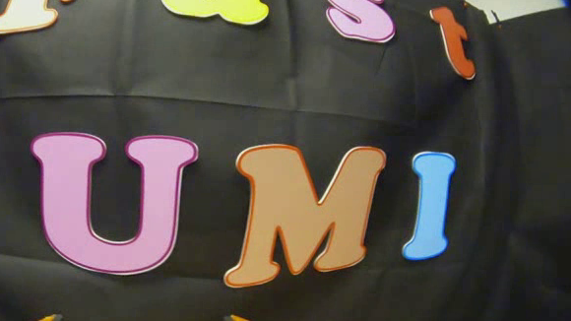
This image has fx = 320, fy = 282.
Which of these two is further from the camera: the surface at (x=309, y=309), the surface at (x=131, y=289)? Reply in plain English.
Probably the surface at (x=309, y=309).

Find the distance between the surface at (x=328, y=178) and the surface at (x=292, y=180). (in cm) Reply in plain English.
About 8.0 centimeters apart.

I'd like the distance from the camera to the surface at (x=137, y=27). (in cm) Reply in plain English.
I'd estimate 49.7 centimeters.

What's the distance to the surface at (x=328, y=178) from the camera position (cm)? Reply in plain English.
59.0 centimeters or so.

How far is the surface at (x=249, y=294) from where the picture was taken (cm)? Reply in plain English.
That's 53.7 centimeters.

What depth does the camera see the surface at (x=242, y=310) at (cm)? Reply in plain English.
53.4 centimeters, roughly.

